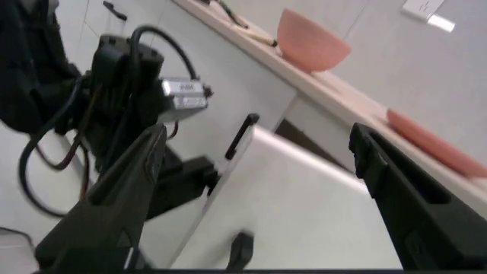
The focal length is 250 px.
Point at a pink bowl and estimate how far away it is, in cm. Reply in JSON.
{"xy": [313, 49], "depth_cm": 40.9}
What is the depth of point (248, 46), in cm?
41.3
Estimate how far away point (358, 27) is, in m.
0.85
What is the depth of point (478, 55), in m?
0.69
